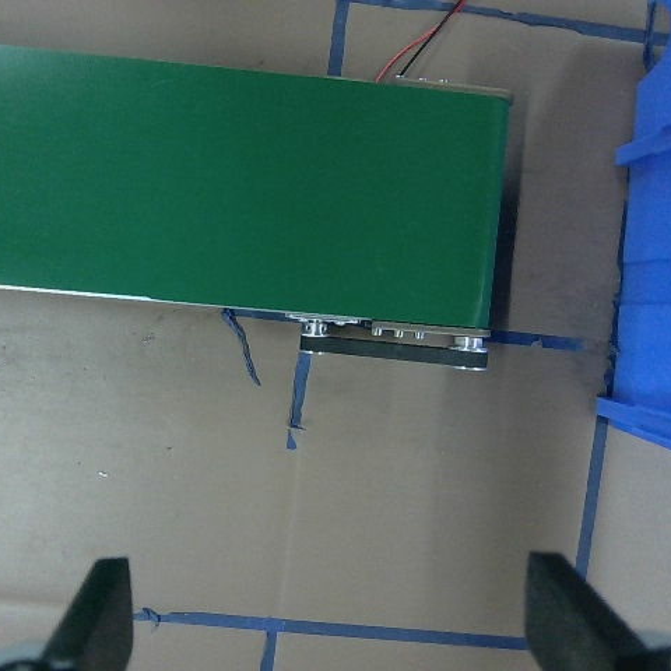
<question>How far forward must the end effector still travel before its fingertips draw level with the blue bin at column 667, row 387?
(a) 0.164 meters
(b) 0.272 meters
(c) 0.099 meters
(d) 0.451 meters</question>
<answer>(b) 0.272 meters</answer>
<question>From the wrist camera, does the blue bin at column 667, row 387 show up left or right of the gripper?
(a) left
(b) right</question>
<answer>(b) right</answer>
